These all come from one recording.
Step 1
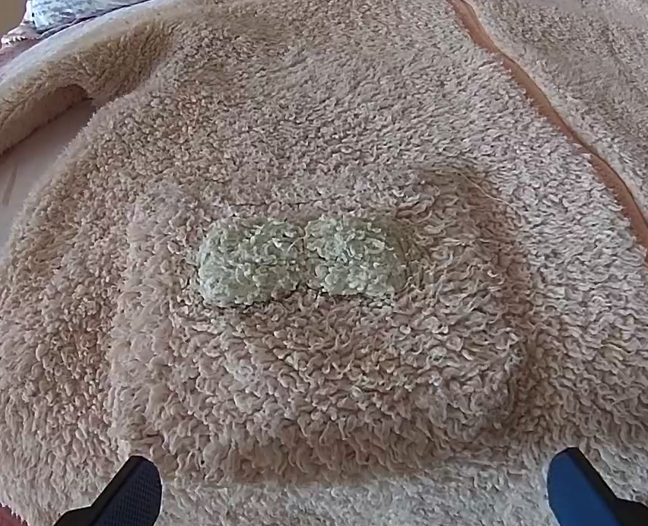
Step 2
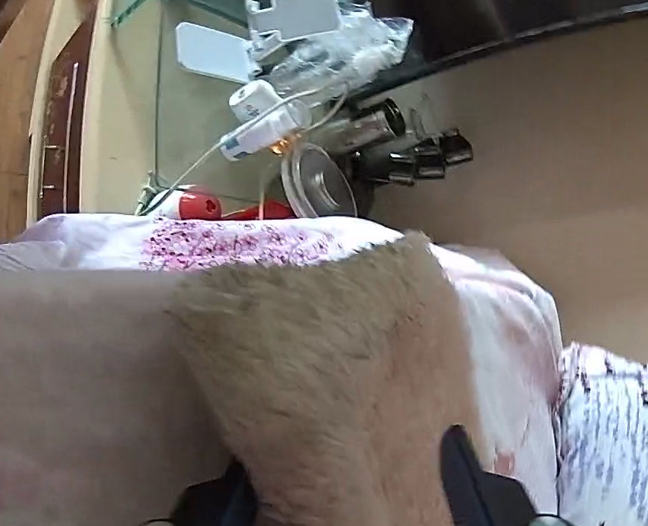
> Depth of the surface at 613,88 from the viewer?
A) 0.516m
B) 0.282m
A
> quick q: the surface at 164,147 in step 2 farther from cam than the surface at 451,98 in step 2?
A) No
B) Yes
A
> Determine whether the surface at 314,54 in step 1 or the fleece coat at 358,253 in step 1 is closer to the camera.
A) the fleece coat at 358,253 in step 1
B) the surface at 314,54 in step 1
A
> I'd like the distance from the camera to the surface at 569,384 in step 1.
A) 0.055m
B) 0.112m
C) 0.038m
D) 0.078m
D
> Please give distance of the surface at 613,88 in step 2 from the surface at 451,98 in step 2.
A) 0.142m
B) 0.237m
B
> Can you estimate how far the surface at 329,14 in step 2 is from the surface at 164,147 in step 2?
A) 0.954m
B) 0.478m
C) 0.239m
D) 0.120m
C
